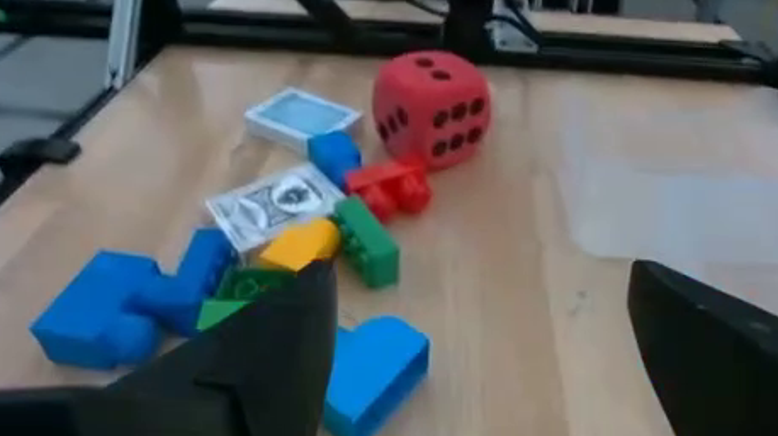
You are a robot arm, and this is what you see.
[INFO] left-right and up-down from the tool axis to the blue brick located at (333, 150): 95 millimetres left, 73 millimetres down
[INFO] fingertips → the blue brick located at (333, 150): 357 millimetres
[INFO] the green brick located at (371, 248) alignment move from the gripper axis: 54 millimetres left, 110 millimetres down
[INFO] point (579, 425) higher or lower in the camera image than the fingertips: lower
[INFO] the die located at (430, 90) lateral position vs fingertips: 16 millimetres left
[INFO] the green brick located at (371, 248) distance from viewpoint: 366 millimetres
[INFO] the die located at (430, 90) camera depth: 438 millimetres
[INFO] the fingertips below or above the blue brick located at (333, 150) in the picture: below
